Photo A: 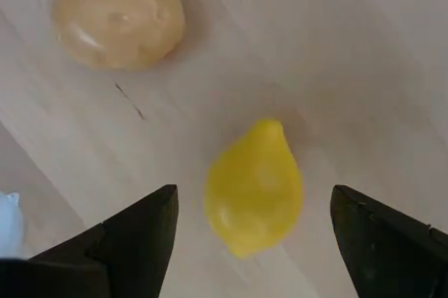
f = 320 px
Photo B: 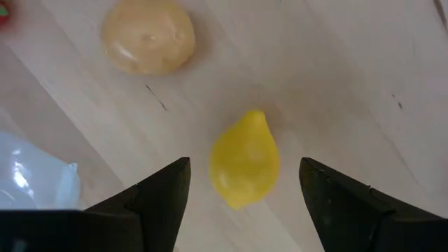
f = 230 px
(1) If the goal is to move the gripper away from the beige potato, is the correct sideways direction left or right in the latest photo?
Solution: Right
